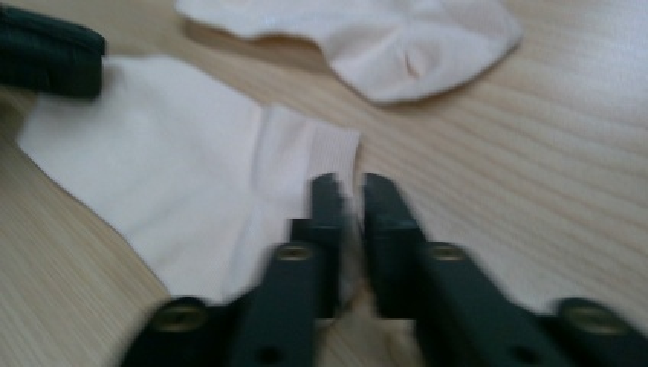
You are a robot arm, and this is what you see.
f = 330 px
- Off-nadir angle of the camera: 30 deg
